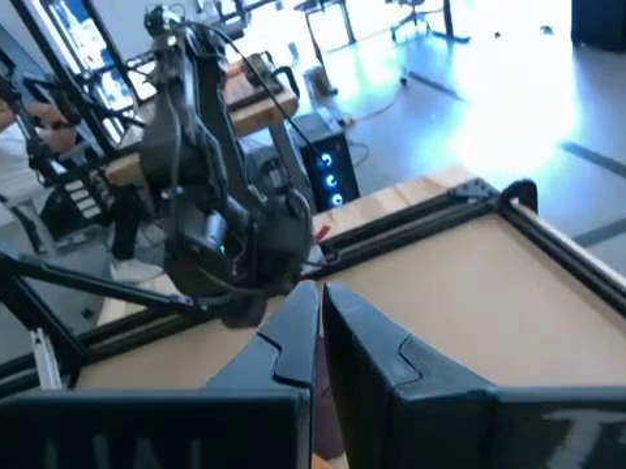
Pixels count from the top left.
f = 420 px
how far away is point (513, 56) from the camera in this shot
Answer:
386.9 centimetres
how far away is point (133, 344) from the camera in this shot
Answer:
69.4 centimetres
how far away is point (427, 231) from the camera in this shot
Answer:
70.1 centimetres
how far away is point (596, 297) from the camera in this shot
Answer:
51.7 centimetres
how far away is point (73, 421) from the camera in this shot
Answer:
3.2 centimetres
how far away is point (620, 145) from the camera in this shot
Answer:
233.4 centimetres
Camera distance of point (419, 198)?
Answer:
78.6 centimetres
